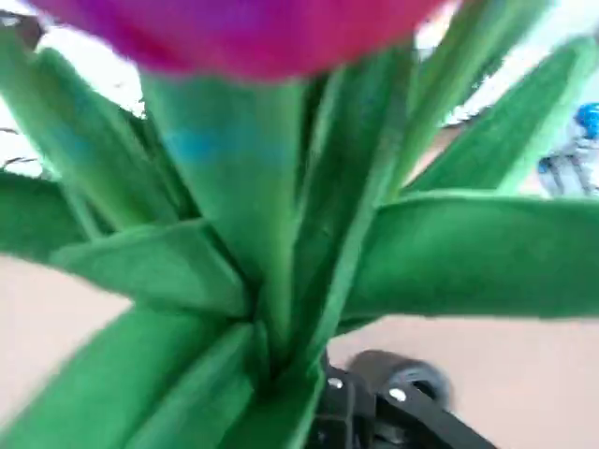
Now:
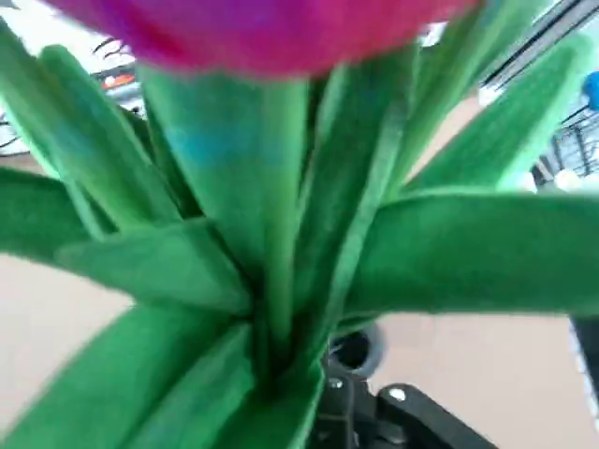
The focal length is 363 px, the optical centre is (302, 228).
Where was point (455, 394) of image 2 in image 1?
[523, 437]
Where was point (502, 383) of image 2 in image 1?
[571, 422]
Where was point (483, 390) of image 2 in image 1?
[553, 431]
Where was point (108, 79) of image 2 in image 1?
hidden
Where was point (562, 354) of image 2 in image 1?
out of view
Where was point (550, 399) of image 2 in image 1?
out of view
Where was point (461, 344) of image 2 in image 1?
[523, 381]
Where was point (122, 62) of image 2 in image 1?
hidden
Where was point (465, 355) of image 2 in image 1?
[529, 393]
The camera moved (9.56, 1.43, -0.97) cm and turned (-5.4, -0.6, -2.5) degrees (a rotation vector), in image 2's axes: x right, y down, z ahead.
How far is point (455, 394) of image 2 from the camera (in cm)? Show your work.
Same point in image 1: (523, 437)
Lens distortion: small
Without the rotation = (523, 437) rotated by (5.4, 0.6, 2.5) degrees = (509, 404)
Shift in x = 509 - 455 = 54 px
Pixels from centre = 509 - 302 = 207 px
Depth = (focal length · move right - pixels from centre · move ahead) / shift = (363 · 9.56 - 207 · (-0.97)) / 54 = (3470.28 - (-200.79)) / 54 = 3671.07 / 54 = 68.0 cm
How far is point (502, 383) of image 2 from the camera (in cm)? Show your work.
Same point in image 1: (571, 422)
Lens distortion: small
Without the rotation = (571, 422) rotated by (5.4, 0.6, 2.5) degrees = (557, 392)
Shift in x = 557 - 502 = 55 px
Pixels from centre = 557 - 302 = 255 px
Depth = (focal length · move right - pixels from centre · move ahead) / shift = (363 · 9.56 - 255 · (-0.97)) / 55 = (3470.28 - (-247.35)) / 55 = 3717.63 / 55 = 67.6 cm
